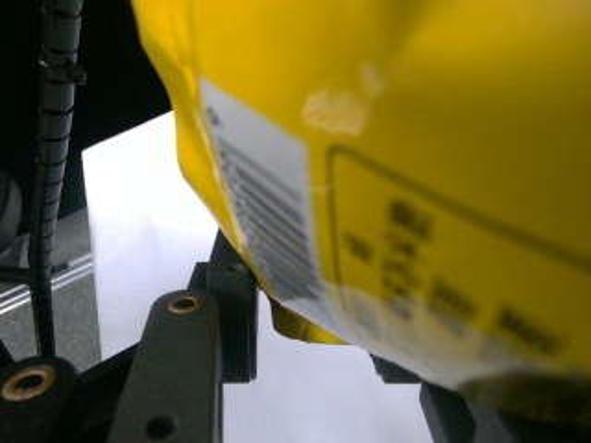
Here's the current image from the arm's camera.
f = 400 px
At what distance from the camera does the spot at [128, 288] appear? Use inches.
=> 9.9
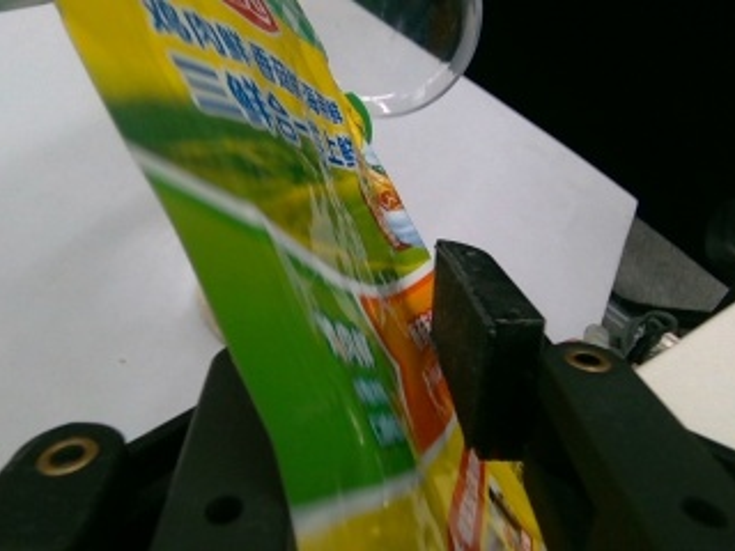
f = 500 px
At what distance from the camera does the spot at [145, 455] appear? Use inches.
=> 2.7
